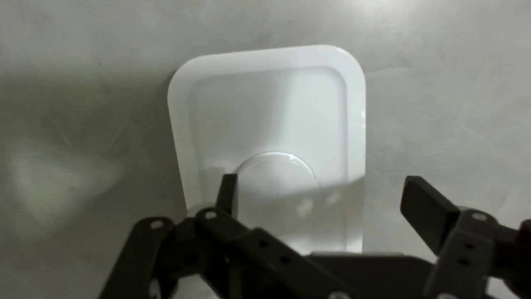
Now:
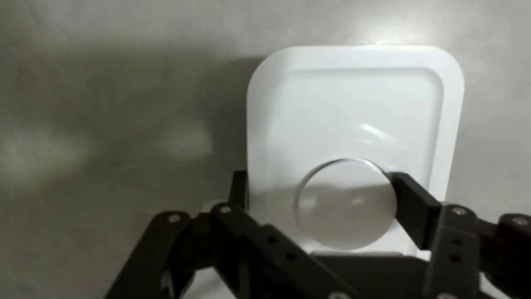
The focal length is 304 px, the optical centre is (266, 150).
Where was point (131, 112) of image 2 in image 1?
[90, 136]
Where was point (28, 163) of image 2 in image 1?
[22, 211]
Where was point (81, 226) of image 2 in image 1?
[91, 251]
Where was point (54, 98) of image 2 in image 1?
[18, 146]
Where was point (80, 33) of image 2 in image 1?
[13, 78]
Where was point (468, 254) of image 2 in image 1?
on the gripper
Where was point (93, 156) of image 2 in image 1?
[75, 187]
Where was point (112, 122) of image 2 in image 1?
[77, 151]
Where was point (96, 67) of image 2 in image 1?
[41, 105]
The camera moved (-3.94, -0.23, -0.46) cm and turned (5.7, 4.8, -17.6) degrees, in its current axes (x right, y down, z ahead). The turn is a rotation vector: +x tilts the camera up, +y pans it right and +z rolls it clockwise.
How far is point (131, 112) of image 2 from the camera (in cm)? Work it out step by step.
In image 1: (90, 136)
Lens distortion: small
Without the rotation = (90, 136) rotated by (-5.7, -4.8, 17.6) degrees = (65, 107)
Disparity in x = 65 - 131 = -66 px
Pixels from centre = 65 - 266 = -201 px
Depth = (focal length * move right - pixels from centre * move ahead) / disparity = (304 * (-3.94) - (-201) * (-0.46)) / (-66) = (-1197.76 - 92.46) / (-66) = -1290.22 / (-66) = 19.5 cm
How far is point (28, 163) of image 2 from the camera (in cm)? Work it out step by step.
In image 1: (22, 211)
Lens distortion: small
Without the rotation = (22, 211) rotated by (-5.7, -4.8, 17.6) degrees = (-39, 160)
Disparity in x = -39 - 28 = -67 px
Pixels from centre = -39 - 266 = -305 px
Depth = (focal length * move right - pixels from centre * move ahead) / disparity = (304 * (-3.94) - (-305) * (-0.46)) / (-67) = (-1197.76 - 140.3) / (-67) = -1338.06 / (-67) = 20.0 cm
